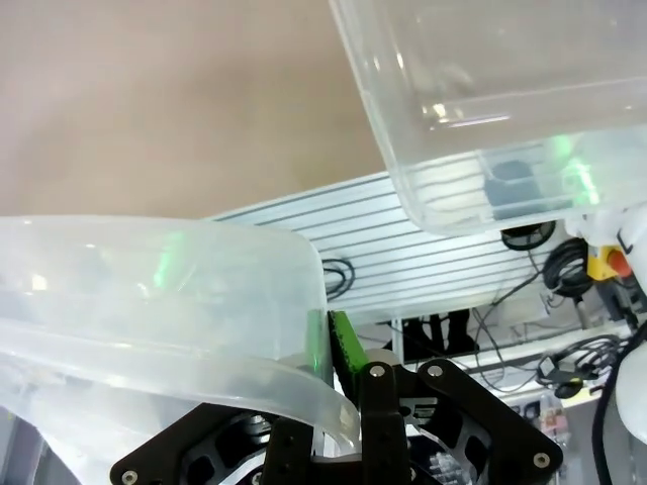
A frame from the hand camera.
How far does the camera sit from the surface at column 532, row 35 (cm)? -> 21.7cm.
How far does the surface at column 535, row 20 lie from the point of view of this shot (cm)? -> 20.7cm.
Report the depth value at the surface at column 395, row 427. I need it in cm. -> 8.9cm.
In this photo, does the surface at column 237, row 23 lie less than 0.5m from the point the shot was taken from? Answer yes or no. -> Yes.
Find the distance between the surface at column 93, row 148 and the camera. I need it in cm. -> 31.8cm.
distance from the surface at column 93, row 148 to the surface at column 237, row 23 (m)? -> 0.202m.
